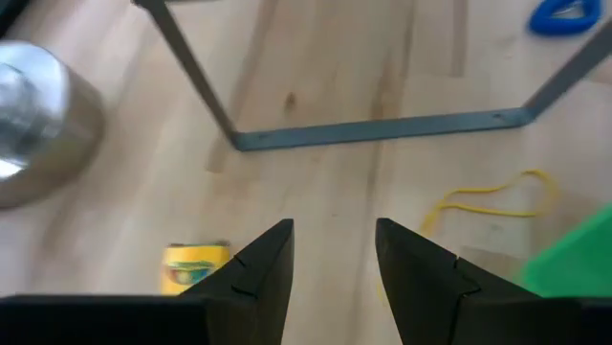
The three-part move needed to put the fingertips on the yellow stubby stick at pixel (194, 265) is 3 inches left, 2 inches down and 2 inches forward.
